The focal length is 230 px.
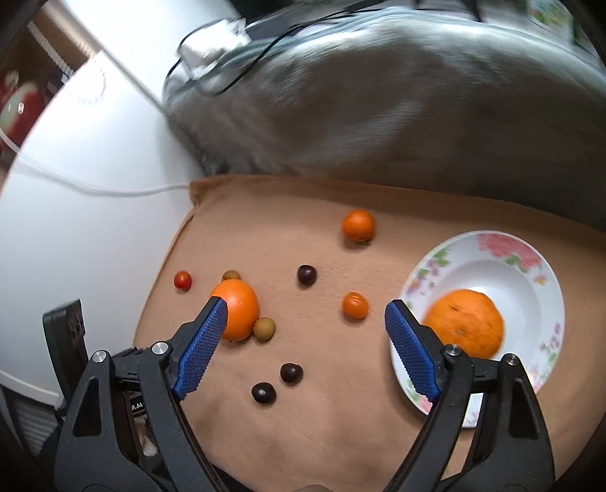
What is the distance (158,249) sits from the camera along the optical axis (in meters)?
0.385

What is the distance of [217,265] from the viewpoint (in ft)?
1.124

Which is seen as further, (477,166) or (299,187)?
(299,187)

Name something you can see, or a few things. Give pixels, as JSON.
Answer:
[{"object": "floral plate", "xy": [530, 273]}]

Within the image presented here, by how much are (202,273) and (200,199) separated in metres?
0.167

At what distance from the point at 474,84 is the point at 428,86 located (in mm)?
36

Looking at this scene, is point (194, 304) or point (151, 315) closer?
point (194, 304)

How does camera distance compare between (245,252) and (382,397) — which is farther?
(245,252)

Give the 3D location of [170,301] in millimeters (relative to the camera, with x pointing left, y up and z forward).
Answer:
(238, -110, 355)

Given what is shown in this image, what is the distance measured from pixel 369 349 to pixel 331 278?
90mm

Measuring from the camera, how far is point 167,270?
1.288ft

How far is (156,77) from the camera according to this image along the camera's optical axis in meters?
0.277

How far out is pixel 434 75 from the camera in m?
0.115

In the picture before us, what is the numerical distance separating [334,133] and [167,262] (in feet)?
1.255

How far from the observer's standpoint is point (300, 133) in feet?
0.768

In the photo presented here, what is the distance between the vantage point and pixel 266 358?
0.243 meters

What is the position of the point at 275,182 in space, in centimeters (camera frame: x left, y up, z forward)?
(4.6, 8.9, 36.1)

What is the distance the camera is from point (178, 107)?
0.293 metres
